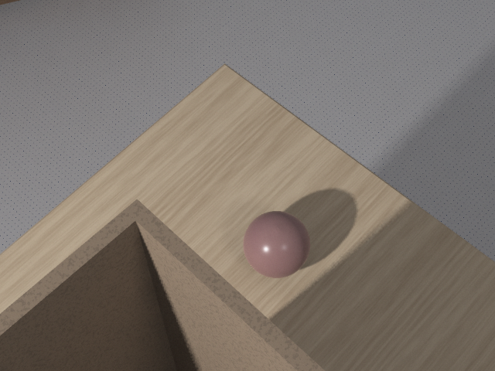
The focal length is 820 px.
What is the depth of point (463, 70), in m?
1.599
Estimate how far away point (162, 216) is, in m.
0.515
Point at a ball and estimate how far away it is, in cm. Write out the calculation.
Position in the image: (276, 244)
Opposite edges: (276, 211), (276, 277)
Span in pixels = 277 - 211 = 66 px
Actual span: about 3.9 cm
Depth = focal length * actual span / span in pixels = 820 * 3.9 / 66 = 48.5 cm
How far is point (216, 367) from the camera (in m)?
0.327
